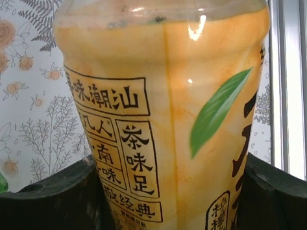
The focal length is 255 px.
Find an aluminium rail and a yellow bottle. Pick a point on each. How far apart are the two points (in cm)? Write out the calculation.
Aluminium rail: at (305, 63), depth: about 34.5 cm
Yellow bottle: at (163, 109), depth: about 6.1 cm
Difference across the image: about 19.4 cm
Depth difference = 34.5 - 6.1 = 28.4 cm
Distance = sqrt(difference across the image^2 + depth difference^2) = sqrt(19.4^2 + 28.4^2) = 34.4 cm
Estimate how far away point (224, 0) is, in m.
0.060
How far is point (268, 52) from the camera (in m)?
0.347
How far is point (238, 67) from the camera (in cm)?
6.3
